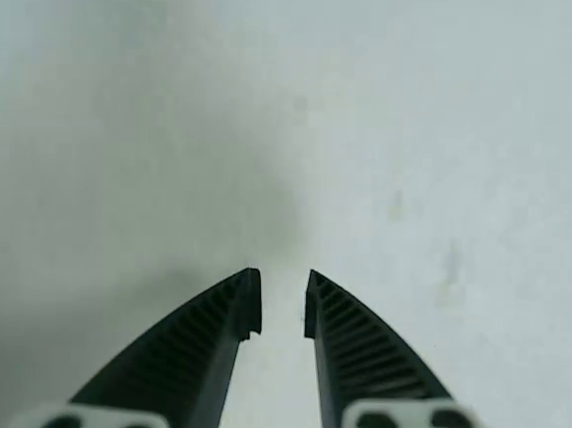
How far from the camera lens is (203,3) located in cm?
14.3

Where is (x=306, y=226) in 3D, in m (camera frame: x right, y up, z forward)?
(0.007, -0.004, 0.146)

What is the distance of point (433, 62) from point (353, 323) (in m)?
0.091

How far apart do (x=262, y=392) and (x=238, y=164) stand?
0.246 ft

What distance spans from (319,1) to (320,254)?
8.2 cm

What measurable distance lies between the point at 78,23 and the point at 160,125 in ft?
0.138

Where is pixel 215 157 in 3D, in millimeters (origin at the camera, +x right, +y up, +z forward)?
(-23, 18, 145)

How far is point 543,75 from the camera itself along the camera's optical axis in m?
0.150

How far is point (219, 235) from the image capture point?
0.145 metres

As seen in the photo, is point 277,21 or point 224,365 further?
point 277,21

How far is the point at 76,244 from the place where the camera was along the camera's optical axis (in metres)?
0.144

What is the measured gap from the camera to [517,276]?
0.494ft

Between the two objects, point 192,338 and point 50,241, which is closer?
point 192,338

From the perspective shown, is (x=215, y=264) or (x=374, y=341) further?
(x=215, y=264)

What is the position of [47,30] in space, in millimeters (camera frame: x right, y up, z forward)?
(-77, 59, 142)

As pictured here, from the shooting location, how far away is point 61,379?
5.64 inches

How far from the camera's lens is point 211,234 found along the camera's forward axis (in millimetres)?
145

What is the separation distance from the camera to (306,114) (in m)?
0.146

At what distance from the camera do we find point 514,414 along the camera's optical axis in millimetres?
151

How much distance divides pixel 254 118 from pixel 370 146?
3.9 cm

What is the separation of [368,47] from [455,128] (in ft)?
0.126
